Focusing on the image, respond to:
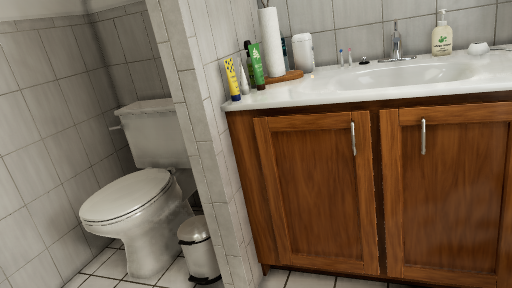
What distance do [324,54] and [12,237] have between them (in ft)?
5.380

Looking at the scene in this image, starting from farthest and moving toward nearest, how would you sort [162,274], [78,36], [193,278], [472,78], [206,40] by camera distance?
1. [78,36]
2. [162,274]
3. [193,278]
4. [206,40]
5. [472,78]

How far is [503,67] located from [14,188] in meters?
1.968

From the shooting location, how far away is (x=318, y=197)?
1226 mm

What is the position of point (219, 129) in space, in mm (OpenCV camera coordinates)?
(-131, -52, 1195)

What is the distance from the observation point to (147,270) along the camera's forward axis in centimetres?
165.2

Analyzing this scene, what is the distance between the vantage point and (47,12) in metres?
1.692

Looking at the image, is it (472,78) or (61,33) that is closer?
(472,78)

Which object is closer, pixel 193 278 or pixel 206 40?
pixel 206 40

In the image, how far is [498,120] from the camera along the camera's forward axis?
0.916 m

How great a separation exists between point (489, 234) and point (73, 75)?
6.550 feet

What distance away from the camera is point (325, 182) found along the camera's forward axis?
1191 mm

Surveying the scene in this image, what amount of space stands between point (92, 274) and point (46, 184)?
0.530 meters

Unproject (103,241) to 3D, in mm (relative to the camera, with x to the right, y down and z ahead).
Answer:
(-895, 572, 1960)

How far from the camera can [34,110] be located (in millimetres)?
1609

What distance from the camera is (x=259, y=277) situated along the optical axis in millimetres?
1492

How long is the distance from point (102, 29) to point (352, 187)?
1651mm

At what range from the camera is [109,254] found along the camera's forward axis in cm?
190.4

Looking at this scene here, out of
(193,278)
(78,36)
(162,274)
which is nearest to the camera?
(193,278)

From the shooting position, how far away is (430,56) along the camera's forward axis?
1339 mm

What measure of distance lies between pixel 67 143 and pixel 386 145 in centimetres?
157.7

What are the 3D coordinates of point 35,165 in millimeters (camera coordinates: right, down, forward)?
(-1060, 103, 1606)
